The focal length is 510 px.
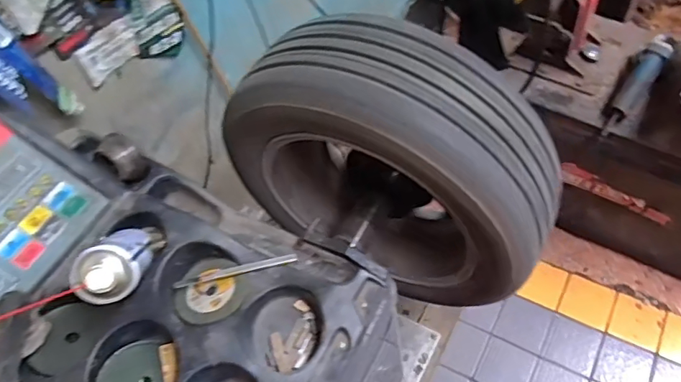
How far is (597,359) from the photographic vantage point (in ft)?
4.572

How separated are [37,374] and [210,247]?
0.248 meters

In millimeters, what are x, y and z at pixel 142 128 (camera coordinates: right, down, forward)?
(-445, -138, 1249)

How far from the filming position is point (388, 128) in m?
0.698

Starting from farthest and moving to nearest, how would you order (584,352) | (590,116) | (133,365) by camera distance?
(584,352)
(590,116)
(133,365)

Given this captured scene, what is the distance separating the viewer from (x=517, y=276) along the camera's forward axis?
780mm

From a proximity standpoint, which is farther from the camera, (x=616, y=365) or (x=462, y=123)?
(x=616, y=365)

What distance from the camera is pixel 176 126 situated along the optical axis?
131.6 cm

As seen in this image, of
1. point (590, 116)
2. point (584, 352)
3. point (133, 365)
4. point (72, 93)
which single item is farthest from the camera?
point (584, 352)

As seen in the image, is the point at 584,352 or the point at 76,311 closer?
the point at 76,311

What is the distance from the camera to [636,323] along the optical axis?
1.439 meters

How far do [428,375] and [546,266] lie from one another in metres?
0.549

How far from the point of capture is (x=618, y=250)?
60.97 inches

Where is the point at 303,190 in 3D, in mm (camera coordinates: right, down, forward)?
(-69, 2, 1066)

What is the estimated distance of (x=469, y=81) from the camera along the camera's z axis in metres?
0.710

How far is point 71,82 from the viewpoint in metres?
1.063

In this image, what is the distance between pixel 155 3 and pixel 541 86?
957 millimetres

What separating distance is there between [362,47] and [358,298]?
36.1cm

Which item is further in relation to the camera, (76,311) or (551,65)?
(551,65)

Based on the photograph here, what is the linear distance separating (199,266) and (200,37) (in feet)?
2.341

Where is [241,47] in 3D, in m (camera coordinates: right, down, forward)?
(-0.228, -0.341, 1.288)

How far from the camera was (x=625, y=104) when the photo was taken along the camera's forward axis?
3.974ft

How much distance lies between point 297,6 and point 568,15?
2.242 feet
